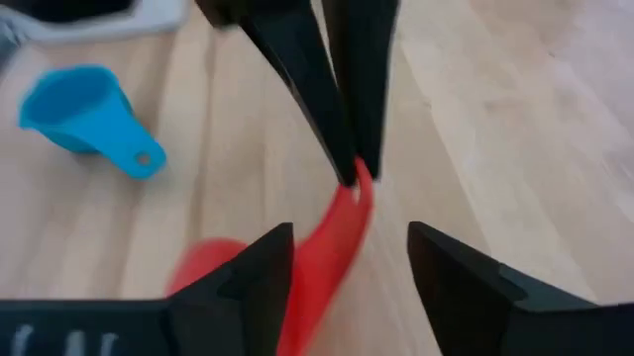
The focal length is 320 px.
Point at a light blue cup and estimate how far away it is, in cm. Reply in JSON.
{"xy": [75, 107], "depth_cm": 27.1}
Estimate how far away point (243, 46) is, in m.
0.33
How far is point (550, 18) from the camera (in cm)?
31.6
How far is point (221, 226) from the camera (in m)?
0.22
